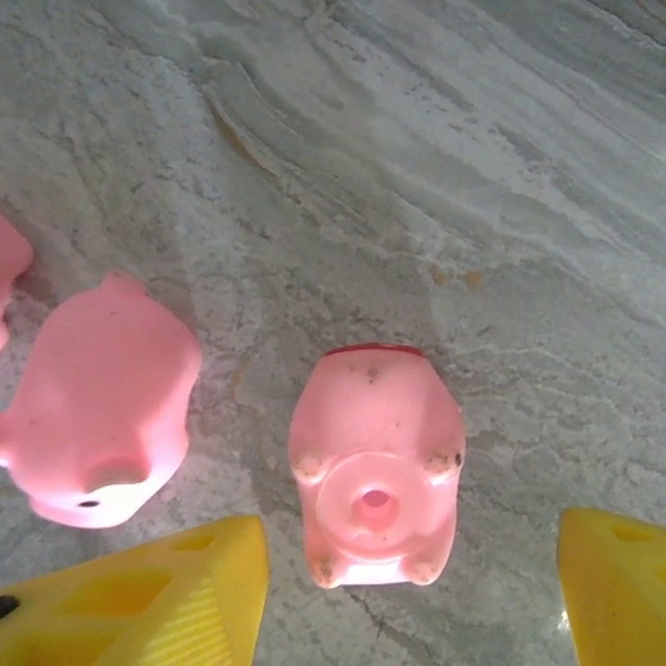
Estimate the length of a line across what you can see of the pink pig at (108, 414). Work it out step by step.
Physical span: about 3.4 cm
Edges: (32, 350), (174, 471)
Apparent span = sqrt((174 - 32)^2 + (471 - 350)^2) = 187 px
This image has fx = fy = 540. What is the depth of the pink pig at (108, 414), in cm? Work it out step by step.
Depth = focal length * physical span / apparent span = 540 * 3.4 / 187 = 9.8 cm
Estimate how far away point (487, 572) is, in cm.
11.4
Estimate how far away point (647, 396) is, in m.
0.116
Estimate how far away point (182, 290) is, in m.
0.121
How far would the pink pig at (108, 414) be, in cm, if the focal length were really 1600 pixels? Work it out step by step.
Depth = focal length * physical span / apparent span = 1600 * 3.4 / 187 = 29.1 cm
